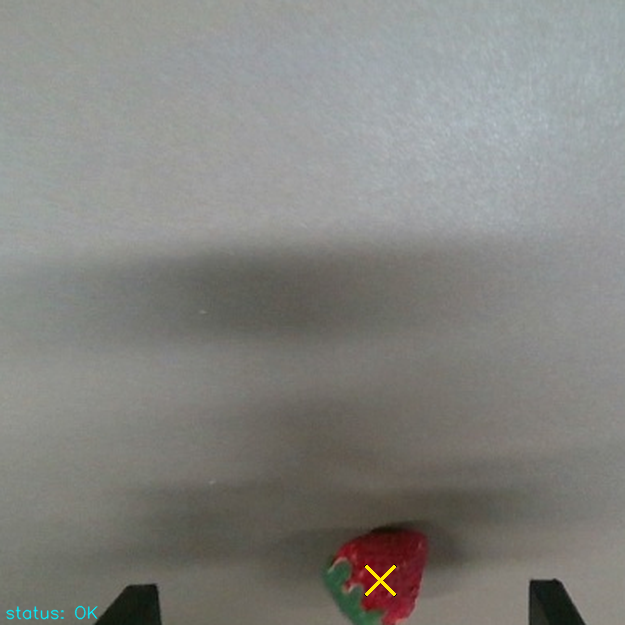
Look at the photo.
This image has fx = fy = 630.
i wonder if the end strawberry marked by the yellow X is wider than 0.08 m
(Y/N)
N
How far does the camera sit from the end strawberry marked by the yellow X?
The depth is 0.203 m.
